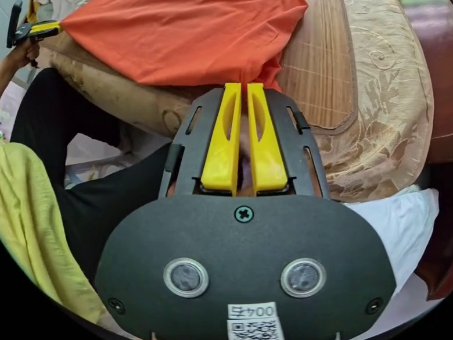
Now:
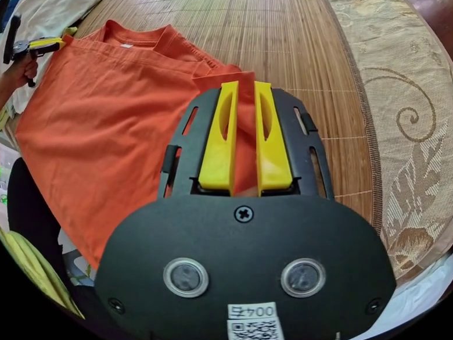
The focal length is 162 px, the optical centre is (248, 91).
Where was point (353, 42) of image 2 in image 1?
[350, 13]
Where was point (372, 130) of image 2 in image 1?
[352, 55]
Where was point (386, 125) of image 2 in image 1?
[362, 56]
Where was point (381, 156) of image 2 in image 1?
[357, 69]
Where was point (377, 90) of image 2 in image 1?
[359, 39]
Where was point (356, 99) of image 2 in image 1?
[345, 39]
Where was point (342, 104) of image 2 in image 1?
[336, 38]
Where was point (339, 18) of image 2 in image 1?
out of view
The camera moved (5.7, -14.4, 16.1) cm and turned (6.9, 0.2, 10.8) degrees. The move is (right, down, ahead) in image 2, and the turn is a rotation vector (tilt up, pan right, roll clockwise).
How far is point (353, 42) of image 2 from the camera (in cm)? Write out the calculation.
In image 1: (350, 13)
Lens distortion: too large to triangulate
Estimated depth ≈ 26.7 cm
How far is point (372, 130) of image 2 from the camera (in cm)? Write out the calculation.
In image 1: (352, 55)
Lens distortion: too large to triangulate
Estimated depth ≈ 18.4 cm
